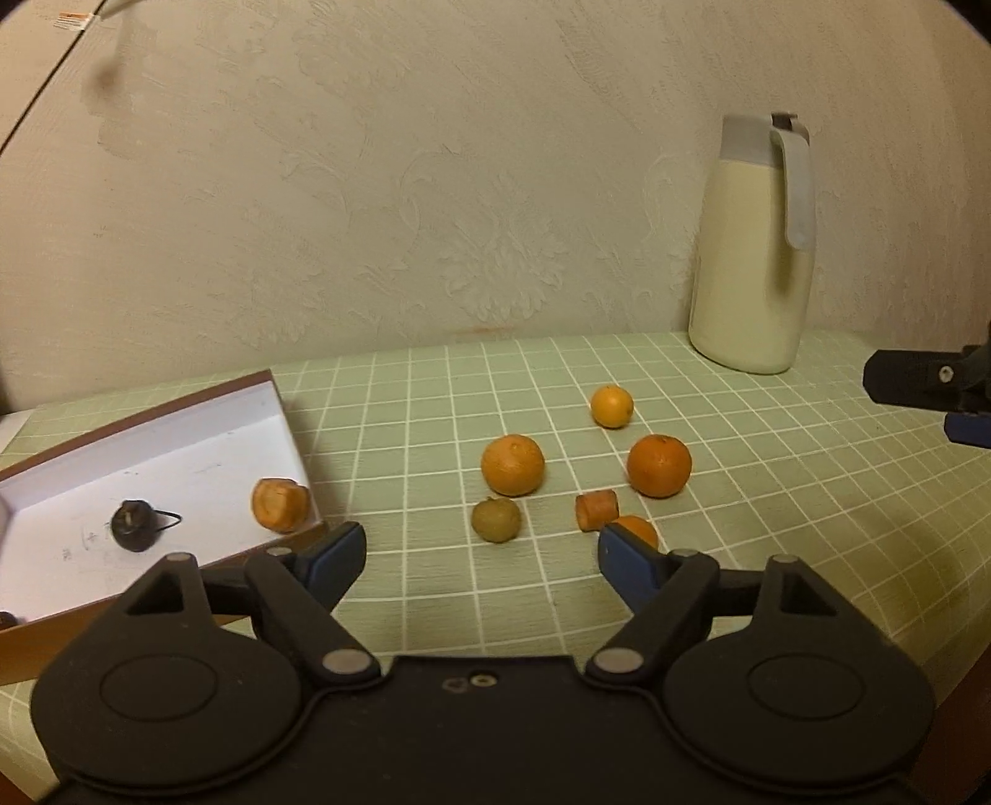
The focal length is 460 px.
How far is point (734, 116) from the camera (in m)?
0.33
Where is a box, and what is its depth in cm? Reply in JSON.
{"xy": [194, 457], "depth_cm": 33.1}
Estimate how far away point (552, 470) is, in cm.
31.3
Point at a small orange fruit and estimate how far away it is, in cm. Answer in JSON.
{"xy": [514, 459], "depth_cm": 27.7}
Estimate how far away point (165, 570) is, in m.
0.08
